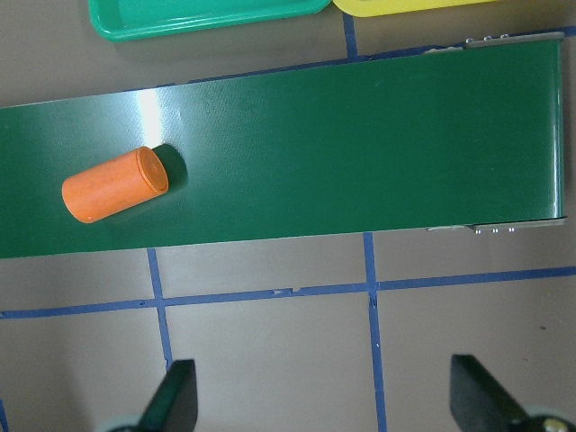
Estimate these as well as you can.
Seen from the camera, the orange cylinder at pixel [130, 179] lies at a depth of 0.371 m.
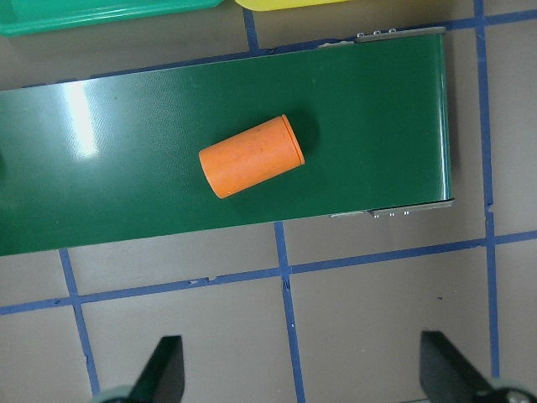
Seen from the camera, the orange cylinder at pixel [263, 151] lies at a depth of 0.330 m.
